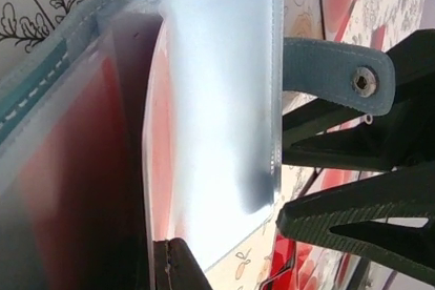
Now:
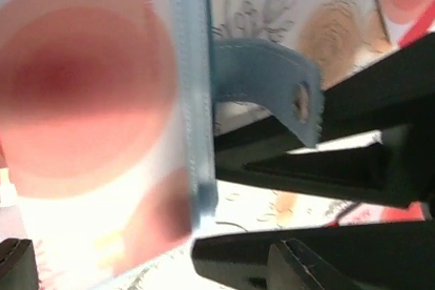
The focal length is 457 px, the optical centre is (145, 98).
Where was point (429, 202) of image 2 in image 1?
[406, 163]
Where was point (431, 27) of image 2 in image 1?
[342, 36]
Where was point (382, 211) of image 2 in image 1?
hidden
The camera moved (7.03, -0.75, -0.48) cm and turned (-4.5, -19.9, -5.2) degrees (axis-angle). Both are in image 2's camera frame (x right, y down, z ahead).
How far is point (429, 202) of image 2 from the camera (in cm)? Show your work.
Match in image 1: (406, 163)
Lens distortion: small
Without the rotation = (406, 163) rotated by (4.5, 19.9, 5.2) degrees = (667, 181)
Disparity in x = 667 − 429 = 238 px
Pixels from centre = 667 − 145 = 522 px
Depth = (focal length × move right − pixels from centre × move ahead) / disparity = (457 × 7.03 − 522 × (-0.48)) / 238 = (3212.71 − (-250.56)) / 238 = 3463.27 / 238 = 14.6 cm
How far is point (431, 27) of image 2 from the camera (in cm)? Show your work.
Match in image 1: (342, 36)
Lens distortion: small
Without the rotation = (342, 36) rotated by (4.5, 19.9, 5.2) degrees = (589, 9)
Disparity in x = 589 − 431 = 158 px
Pixels from centre = 589 − 145 = 444 px
Depth = (focal length × move right − pixels from centre × move ahead) / disparity = (457 × 7.03 − 444 × (-0.48)) / 158 = (3212.71 − (-213.12)) / 158 = 3425.83 / 158 = 21.7 cm
